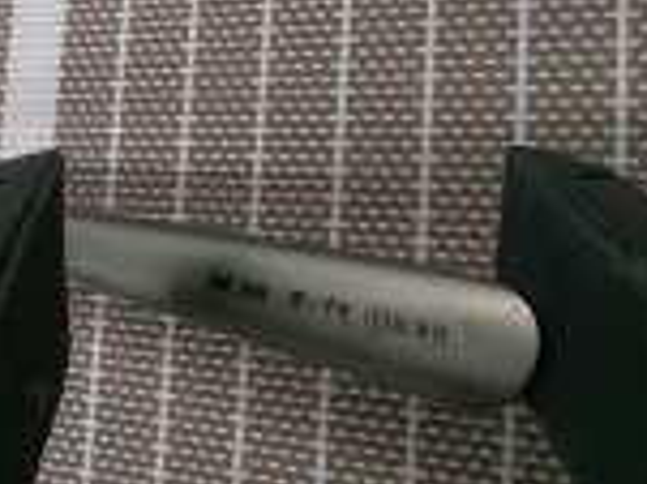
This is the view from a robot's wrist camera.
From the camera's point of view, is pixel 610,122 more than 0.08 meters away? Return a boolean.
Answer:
True
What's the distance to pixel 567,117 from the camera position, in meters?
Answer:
0.130
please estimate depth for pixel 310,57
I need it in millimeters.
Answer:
141
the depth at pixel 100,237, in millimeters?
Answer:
114
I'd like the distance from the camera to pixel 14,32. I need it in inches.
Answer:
6.2
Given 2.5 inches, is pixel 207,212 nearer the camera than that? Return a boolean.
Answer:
False
